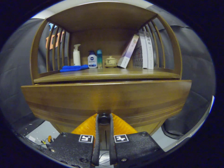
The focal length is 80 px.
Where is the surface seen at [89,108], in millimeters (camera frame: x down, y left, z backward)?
(57, 45, -137)

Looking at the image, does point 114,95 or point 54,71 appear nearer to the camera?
point 114,95

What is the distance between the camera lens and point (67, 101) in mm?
130

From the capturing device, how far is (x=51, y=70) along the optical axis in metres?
0.292

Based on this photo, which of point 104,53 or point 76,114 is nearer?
point 76,114

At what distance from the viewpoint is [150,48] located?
1.075 feet

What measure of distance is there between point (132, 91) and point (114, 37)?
0.513 metres

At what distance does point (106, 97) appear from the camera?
130mm

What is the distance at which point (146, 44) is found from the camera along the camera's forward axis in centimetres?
32.2

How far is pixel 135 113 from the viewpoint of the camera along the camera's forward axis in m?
0.145

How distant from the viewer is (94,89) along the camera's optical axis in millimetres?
125

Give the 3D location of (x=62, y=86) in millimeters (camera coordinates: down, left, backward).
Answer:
(6, 93, -121)

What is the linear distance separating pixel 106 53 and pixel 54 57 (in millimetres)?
342

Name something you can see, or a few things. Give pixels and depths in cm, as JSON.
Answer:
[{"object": "small lidded pot", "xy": [111, 61], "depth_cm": 42.7}, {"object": "white pump bottle", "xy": [76, 55], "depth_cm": 40.9}, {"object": "small dark round knob", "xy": [104, 118], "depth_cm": 12.1}, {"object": "blue cloth", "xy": [73, 68], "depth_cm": 36.2}, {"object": "lotion bottle", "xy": [92, 60], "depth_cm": 46.0}]

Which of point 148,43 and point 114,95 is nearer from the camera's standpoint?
point 114,95

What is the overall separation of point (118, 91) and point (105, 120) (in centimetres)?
6.5

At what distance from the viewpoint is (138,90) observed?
129 mm

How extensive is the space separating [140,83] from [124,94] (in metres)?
0.036
